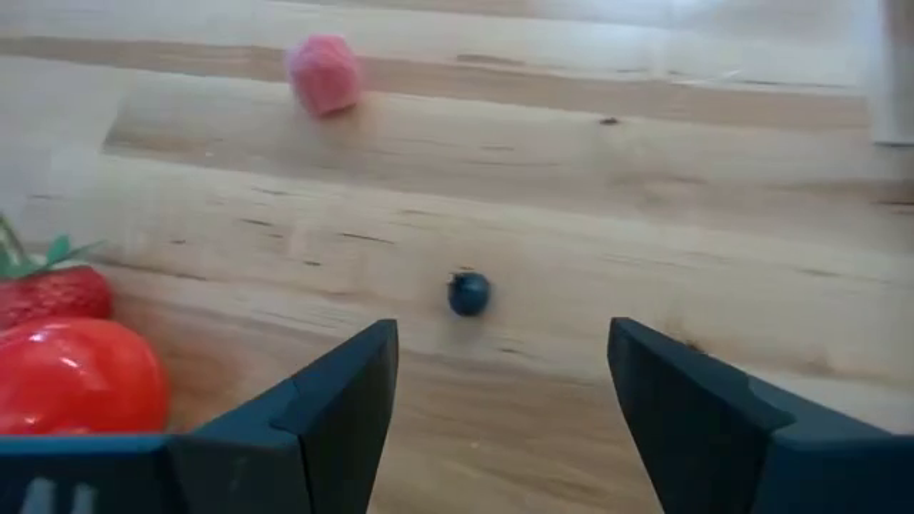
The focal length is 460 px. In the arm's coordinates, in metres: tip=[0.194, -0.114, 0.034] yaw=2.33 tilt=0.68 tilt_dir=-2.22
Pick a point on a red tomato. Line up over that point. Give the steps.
Red tomato: pixel (72, 379)
Going straight down, the gripper lands at: (516, 358)
Offset right in the image ≈ -0.119 m
Offset up in the image ≈ -0.009 m
Image right, in the arm's axes = (cos(yaw), sin(yaw)) = (cos(2.33), sin(2.33)) = (-0.688, 0.725)
Image up, in the arm's axes = (-sin(yaw), cos(yaw)) = (-0.725, -0.688)
Move = offset right × image right + offset up × image up = -0.119 × (-0.688, 0.725) + (-0.009) × (-0.725, -0.688) = (0.088, -0.080) m
Target = tip + move = (0.194, -0.114) + (0.088, -0.080) = (0.282, -0.194) m
Length of the move = √(0.088² + (-0.080)²) = 0.119 m
Lined up already (within 0.02 m)? 0.119 ≥ 0.02, so no
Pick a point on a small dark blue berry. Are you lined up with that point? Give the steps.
Small dark blue berry: pixel (467, 294)
Going straight down, the gripper lands at: (516, 358)
Offset right in the image ≈ -0.015 m
Offset up in the image ≈ 0.019 m
Image right, in the arm's axes = (cos(yaw), sin(yaw)) = (cos(2.33), sin(2.33)) = (-0.688, 0.725)
Image up, in the arm's axes = (-sin(yaw), cos(yaw)) = (-0.725, -0.688)
Move = offset right × image right + offset up × image up = -0.015 × (-0.688, 0.725) + 0.019 × (-0.725, -0.688) = (-0.003, -0.024) m
Target = tip + move = (0.194, -0.114) + (-0.003, -0.024) = (0.191, -0.138) m
Length of the move = √((-0.003)² + (-0.024)²) = 0.024 m
Lined up (within 0.02 m)? 0.024 ≥ 0.02, so no
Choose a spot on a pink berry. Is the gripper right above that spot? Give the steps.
Pink berry: pixel (324, 72)
Going straight down, the gripper lands at: (516, 358)
Offset right in the image ≈ -0.066 m
Offset up in the image ≈ 0.102 m
Image right, in the arm's axes = (cos(yaw), sin(yaw)) = (cos(2.33), sin(2.33)) = (-0.688, 0.725)
Image up, in the arm's axes = (-sin(yaw), cos(yaw)) = (-0.725, -0.688)
Move = offset right × image right + offset up × image up = -0.066 × (-0.688, 0.725) + 0.102 × (-0.725, -0.688) = (-0.029, -0.118) m
Target = tip + move = (0.194, -0.114) + (-0.029, -0.118) = (0.165, -0.232) m
Length of the move = √((-0.029)² + (-0.118)²) = 0.122 m
Lined up (within 0.02 m)? 0.122 ≥ 0.02, so no
